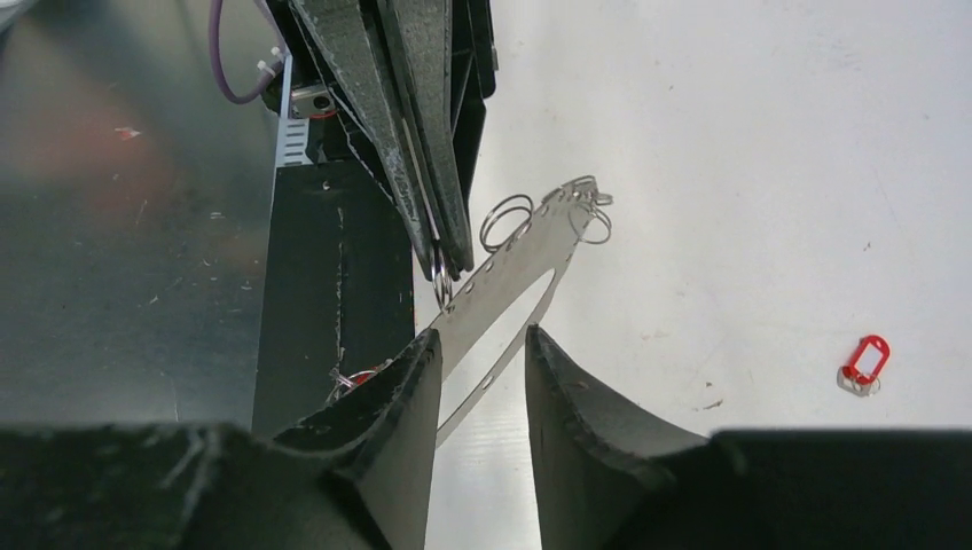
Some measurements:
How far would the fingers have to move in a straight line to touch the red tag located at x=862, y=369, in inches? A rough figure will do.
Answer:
roughly 15 inches
